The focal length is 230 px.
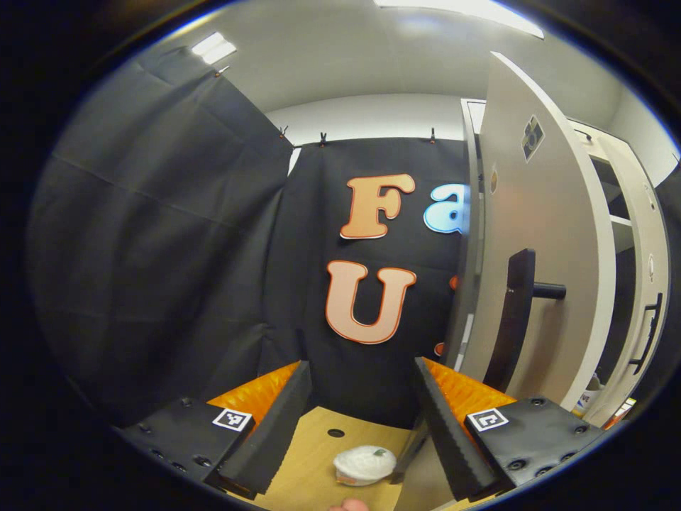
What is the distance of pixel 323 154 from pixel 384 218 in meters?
0.536

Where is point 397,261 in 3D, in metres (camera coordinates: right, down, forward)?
(0.197, 0.023, 0.764)

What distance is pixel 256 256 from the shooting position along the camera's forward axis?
0.840 metres

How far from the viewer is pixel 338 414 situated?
0.693m

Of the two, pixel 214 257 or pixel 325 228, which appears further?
pixel 325 228

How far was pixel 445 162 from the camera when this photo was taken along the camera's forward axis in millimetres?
783

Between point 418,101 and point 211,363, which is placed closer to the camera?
point 211,363

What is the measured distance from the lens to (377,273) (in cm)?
78.1

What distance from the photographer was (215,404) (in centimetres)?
7.1

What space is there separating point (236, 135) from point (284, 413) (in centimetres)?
92.7

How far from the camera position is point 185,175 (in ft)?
1.714

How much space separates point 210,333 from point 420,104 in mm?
1707

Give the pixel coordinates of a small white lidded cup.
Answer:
(364,465)

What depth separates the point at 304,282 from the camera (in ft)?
2.975

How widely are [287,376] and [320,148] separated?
1.201 meters

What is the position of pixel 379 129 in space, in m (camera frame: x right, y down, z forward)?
(0.195, -0.779, 1.045)

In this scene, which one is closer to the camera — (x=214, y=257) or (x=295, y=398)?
(x=295, y=398)

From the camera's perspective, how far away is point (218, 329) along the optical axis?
665 mm

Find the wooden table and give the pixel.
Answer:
(307, 454)
